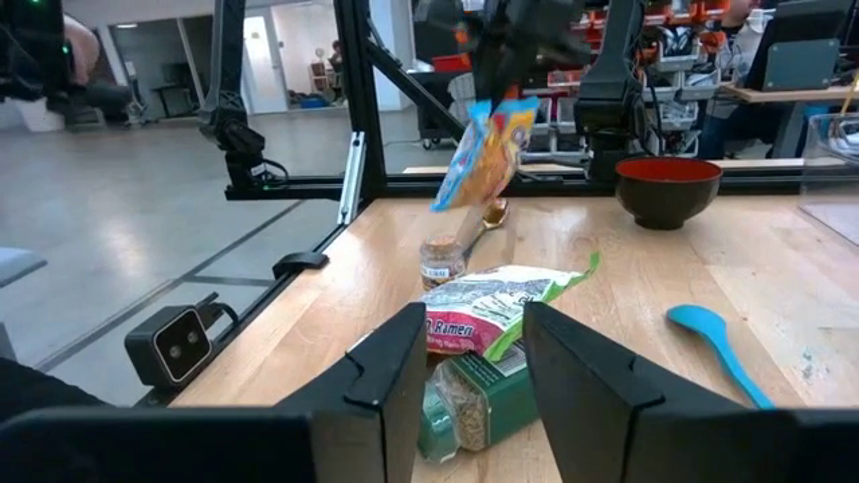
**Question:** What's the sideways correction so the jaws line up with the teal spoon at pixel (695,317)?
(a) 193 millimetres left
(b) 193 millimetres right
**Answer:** (b) 193 millimetres right

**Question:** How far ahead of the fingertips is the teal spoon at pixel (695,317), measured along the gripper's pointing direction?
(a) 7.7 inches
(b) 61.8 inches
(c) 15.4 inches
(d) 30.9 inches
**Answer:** (a) 7.7 inches

